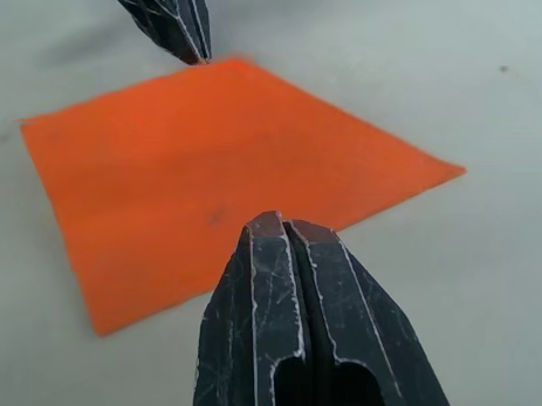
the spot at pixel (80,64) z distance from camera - 19.4 centimeters.
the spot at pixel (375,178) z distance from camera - 17.6 centimeters.
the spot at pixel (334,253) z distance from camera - 7.6 centimeters.
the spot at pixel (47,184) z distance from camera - 16.0 centimeters.
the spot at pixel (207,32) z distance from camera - 16.5 centimeters.
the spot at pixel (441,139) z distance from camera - 19.0 centimeters.
